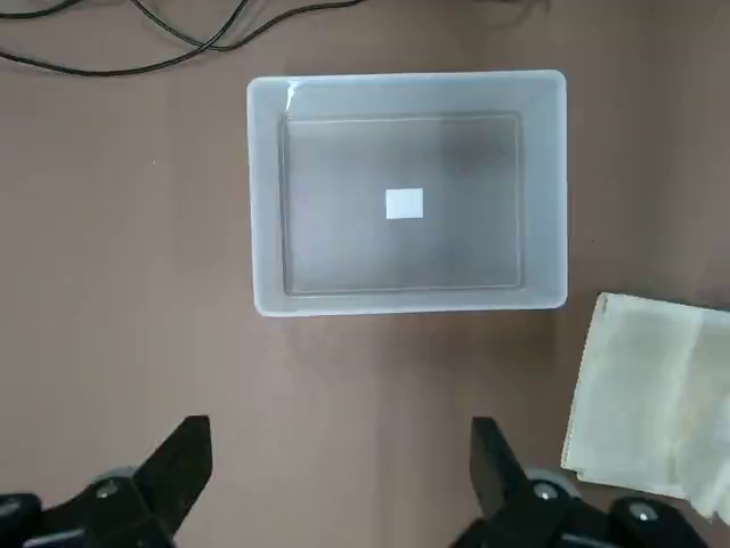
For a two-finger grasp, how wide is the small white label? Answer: 4.5 cm
